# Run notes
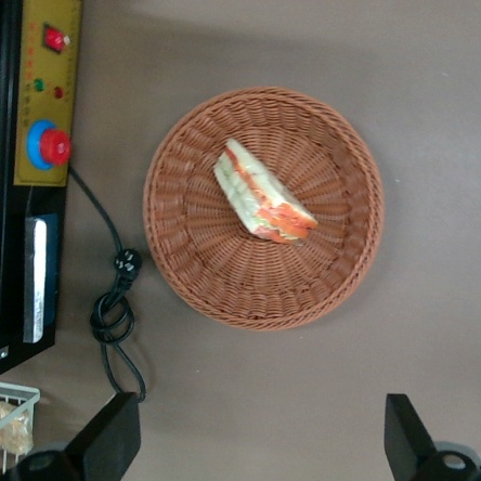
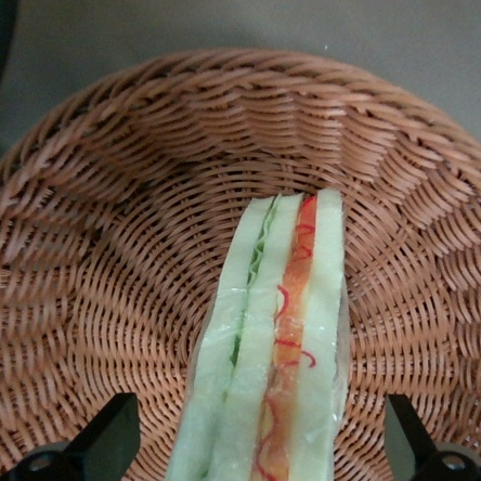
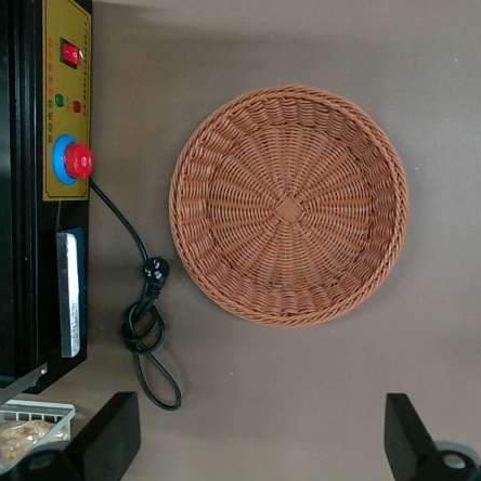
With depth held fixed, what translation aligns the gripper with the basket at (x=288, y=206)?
Right 0 centimeters; up 6 centimeters.
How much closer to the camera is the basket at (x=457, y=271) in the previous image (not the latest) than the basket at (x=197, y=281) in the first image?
34 centimeters.
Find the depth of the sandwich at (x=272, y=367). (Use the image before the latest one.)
14 centimeters.
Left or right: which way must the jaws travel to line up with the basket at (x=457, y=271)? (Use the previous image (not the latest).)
Right.
